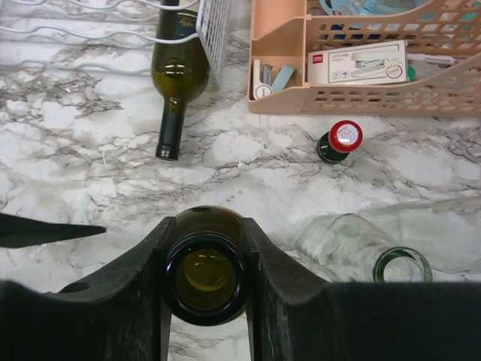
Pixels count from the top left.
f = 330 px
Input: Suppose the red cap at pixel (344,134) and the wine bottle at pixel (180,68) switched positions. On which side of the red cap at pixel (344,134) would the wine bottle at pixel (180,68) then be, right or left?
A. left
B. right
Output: B
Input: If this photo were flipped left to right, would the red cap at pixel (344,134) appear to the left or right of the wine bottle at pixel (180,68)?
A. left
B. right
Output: A
